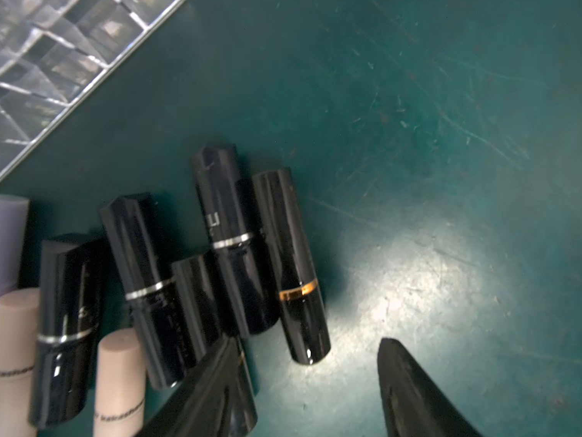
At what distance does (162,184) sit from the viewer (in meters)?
0.126

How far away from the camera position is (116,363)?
125 mm

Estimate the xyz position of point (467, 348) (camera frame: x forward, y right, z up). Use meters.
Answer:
(0.127, 0.089, -0.061)

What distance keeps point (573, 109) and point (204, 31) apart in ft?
0.570

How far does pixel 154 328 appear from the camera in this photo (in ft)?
0.390

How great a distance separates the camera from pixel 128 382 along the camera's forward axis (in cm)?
12.8

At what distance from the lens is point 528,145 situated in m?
0.113

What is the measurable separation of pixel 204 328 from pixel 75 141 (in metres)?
0.100

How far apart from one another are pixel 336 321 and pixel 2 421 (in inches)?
6.21

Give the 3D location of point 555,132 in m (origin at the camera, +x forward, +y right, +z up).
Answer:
(0.112, 0.125, 0.038)

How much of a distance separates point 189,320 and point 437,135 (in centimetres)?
13.7

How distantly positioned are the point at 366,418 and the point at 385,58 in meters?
0.165

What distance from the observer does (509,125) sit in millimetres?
113

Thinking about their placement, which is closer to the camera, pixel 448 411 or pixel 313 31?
pixel 448 411

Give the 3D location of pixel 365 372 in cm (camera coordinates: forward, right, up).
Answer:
(13.1, 3.8, -7.2)

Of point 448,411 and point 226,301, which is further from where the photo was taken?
point 226,301

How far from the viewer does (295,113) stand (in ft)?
0.386

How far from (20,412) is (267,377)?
0.111 meters

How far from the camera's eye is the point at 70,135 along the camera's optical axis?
0.124m

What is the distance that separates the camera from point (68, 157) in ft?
0.413

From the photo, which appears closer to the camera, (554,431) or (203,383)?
(203,383)
